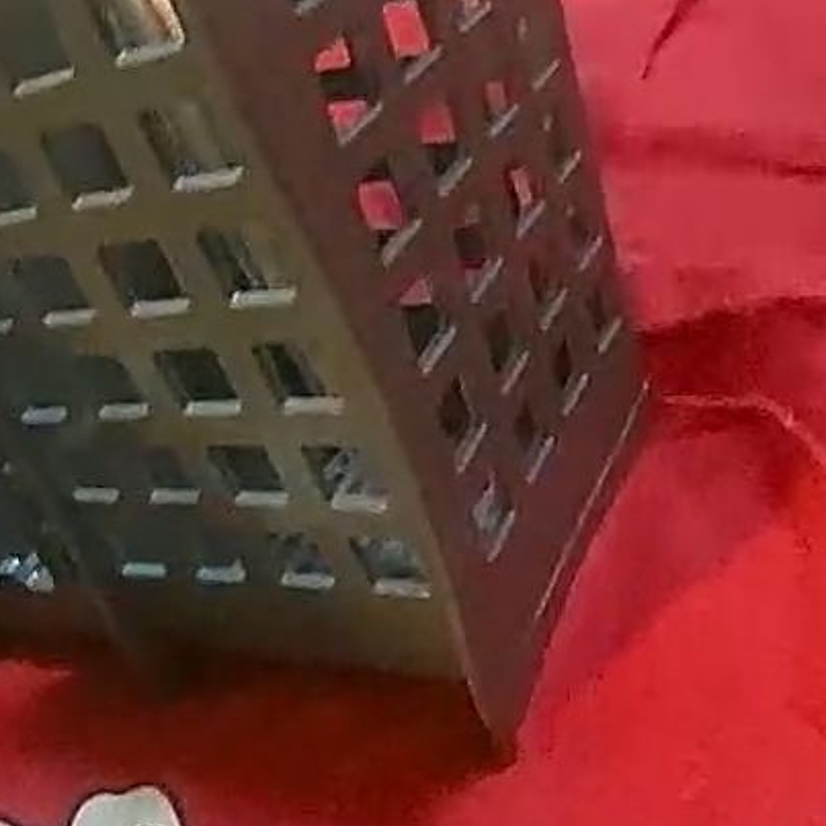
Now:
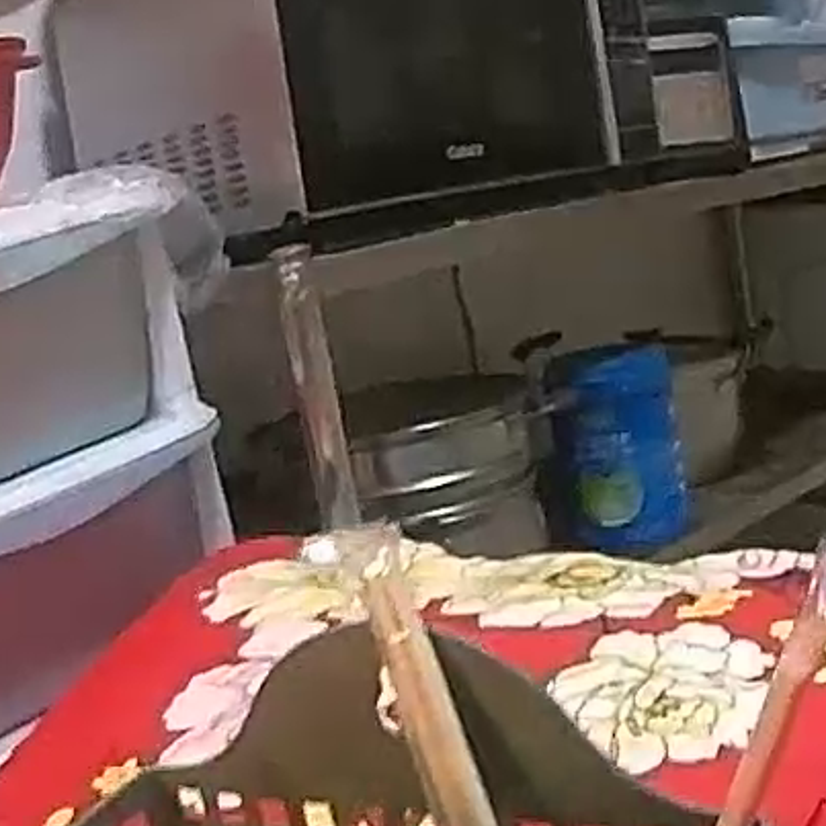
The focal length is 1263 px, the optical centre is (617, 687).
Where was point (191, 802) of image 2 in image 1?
out of view
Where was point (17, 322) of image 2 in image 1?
out of view
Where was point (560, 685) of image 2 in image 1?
out of view
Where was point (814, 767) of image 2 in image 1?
out of view
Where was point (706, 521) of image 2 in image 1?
out of view
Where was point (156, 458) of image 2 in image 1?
out of view
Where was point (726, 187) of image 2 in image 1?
out of view
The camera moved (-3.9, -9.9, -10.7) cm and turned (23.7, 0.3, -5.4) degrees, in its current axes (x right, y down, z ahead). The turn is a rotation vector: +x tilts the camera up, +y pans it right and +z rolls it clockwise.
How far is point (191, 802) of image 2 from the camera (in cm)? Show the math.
In image 1: out of view, so can't triangulate
Depth ≈ 32.8 cm
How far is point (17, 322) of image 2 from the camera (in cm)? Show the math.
In image 1: out of view, so can't triangulate
Depth ≈ 72.1 cm
